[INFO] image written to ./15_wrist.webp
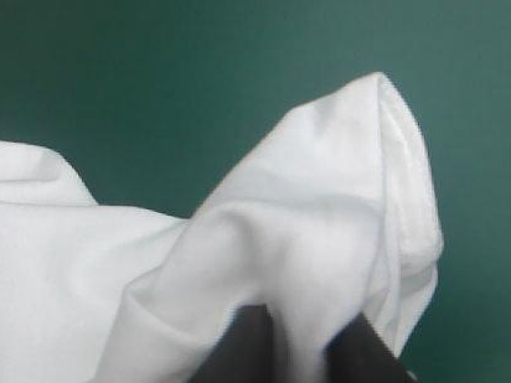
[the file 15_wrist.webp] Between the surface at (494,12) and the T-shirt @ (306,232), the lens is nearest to the T-shirt @ (306,232).
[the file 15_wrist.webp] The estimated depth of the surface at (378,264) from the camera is 4.6 inches.
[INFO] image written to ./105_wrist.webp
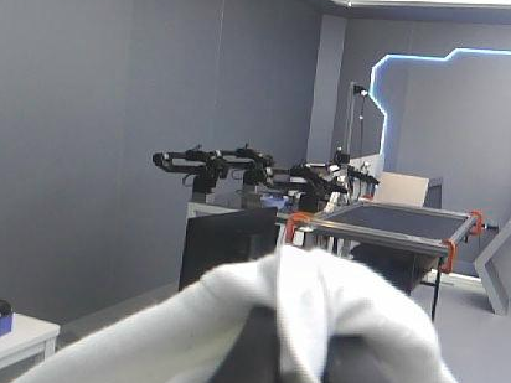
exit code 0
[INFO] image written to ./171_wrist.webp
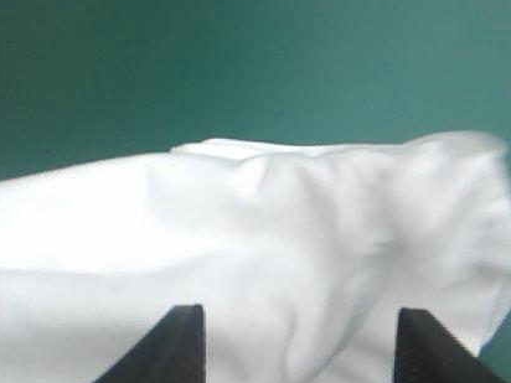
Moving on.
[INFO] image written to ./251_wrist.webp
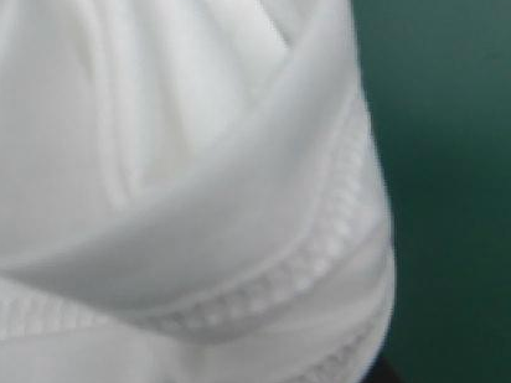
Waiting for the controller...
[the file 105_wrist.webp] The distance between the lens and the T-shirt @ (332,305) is 4.4 inches.
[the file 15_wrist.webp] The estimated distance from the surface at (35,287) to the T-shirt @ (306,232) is 3.6 inches.
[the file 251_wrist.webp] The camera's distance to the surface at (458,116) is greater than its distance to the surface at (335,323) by 1.8 inches.
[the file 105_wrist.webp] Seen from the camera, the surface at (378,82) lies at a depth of 212.1 inches.
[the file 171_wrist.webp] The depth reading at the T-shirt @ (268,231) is 7.5 inches.
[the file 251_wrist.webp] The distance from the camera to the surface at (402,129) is 5.7 inches.
